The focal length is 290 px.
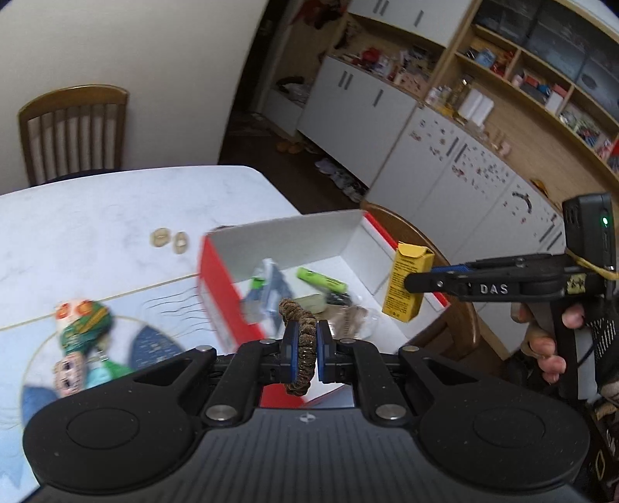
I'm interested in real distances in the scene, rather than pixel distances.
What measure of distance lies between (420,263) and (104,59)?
120.4cm

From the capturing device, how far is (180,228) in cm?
45.2

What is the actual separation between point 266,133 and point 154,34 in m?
2.074

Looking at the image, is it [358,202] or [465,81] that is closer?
[465,81]

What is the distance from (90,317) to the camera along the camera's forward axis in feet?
0.836

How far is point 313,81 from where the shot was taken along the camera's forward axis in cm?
252.3

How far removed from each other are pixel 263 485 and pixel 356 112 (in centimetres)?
240.1

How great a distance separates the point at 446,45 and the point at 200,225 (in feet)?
6.572

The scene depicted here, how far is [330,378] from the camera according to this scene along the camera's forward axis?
0.320 ft

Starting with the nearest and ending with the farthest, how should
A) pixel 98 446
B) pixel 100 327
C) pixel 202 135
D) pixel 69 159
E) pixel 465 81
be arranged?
pixel 98 446 → pixel 100 327 → pixel 69 159 → pixel 202 135 → pixel 465 81

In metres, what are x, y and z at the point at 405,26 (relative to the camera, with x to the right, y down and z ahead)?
(0.727, -1.700, 1.526)

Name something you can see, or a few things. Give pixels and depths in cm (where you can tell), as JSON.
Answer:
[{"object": "colourful toy", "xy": [83, 329], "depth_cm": 24.3}, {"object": "white marble table", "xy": [97, 217], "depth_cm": 39.2}, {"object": "brown braided bracelet", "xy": [303, 341]}, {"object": "green tube", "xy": [321, 279], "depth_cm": 44.5}]

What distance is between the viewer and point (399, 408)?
6.0 cm

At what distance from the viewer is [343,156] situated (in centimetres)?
230.6

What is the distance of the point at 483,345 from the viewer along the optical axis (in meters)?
1.722

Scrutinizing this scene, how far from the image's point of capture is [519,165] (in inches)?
60.40

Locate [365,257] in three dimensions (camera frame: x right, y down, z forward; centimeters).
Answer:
(10.3, -0.1, 50.0)

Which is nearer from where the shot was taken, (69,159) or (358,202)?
(69,159)
